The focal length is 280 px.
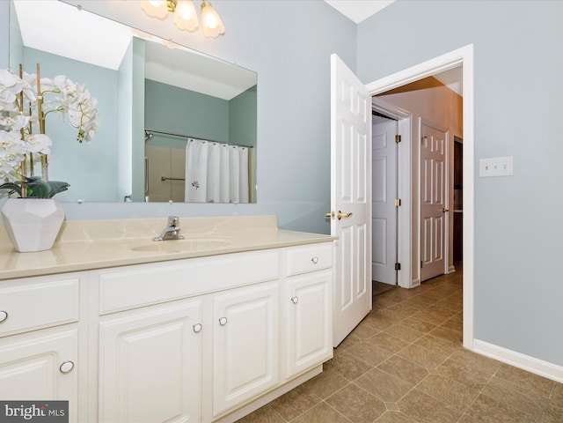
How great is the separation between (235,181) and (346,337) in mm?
1367

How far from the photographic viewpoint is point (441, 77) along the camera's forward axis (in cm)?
342

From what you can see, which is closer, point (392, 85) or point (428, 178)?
point (392, 85)

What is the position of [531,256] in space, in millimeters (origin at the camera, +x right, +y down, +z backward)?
(1471, 266, -1621)

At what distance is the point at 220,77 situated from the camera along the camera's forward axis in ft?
5.53

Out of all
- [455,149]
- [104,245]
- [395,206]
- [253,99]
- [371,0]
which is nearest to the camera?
[104,245]

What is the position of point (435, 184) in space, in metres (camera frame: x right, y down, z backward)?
(2.05, -0.36, -3.67)

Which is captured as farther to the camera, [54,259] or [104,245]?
[104,245]

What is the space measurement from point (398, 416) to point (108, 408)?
3.88 feet

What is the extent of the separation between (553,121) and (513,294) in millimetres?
1031

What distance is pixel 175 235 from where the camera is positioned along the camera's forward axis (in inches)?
54.4

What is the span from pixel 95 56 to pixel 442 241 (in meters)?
4.08

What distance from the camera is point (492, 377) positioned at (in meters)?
1.55

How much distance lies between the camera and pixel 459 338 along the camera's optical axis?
1.97 meters

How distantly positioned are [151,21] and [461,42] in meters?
1.99

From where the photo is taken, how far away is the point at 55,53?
1206 millimetres

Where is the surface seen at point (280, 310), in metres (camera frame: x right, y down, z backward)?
(-0.01, 0.47, -1.30)

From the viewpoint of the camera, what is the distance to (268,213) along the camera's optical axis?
6.27ft

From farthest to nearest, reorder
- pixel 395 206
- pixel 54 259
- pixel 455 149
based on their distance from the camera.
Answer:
pixel 455 149
pixel 395 206
pixel 54 259

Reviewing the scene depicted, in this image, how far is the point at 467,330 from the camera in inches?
73.4

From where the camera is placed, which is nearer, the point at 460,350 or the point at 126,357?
the point at 126,357

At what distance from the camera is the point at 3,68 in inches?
44.4

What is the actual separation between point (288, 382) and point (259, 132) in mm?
1461
